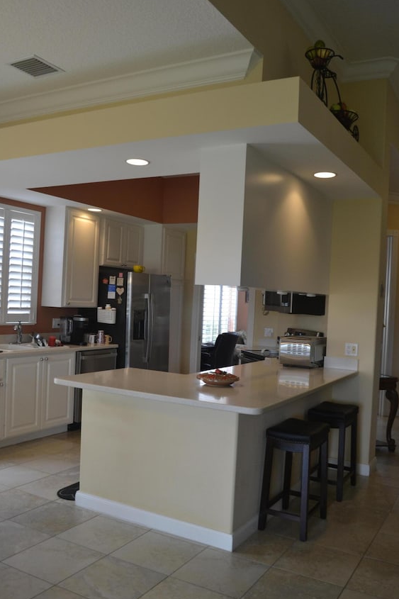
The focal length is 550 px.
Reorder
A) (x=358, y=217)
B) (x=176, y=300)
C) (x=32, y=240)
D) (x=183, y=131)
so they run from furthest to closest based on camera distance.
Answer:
1. (x=176, y=300)
2. (x=32, y=240)
3. (x=358, y=217)
4. (x=183, y=131)

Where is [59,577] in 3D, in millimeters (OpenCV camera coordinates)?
(-679, 1352, 2688)

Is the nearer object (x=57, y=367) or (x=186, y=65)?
(x=186, y=65)

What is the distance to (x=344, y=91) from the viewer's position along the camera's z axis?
15.1 ft

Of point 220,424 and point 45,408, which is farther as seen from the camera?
point 45,408

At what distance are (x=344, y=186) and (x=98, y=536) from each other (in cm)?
297

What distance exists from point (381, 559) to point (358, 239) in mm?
2515

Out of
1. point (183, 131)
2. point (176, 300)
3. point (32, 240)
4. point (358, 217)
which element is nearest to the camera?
point (183, 131)

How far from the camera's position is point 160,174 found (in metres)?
4.09

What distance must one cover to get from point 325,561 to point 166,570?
2.88ft

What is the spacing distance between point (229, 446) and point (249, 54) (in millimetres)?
2199

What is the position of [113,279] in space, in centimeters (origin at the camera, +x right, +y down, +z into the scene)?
(-96, -22, 612)

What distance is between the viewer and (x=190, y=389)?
130 inches

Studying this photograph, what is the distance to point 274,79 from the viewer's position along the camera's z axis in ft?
10.4

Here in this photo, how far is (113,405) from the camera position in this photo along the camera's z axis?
354 cm

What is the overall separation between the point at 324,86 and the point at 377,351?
2.19 meters

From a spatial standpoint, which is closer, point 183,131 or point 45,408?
point 183,131

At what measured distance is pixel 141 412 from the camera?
342 centimetres

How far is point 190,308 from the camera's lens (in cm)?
747

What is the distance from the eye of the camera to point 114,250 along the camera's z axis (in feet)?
21.0

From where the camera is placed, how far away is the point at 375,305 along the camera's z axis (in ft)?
14.8

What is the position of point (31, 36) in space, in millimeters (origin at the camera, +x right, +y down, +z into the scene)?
(-933, -1461, 3047)

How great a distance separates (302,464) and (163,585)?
104 centimetres
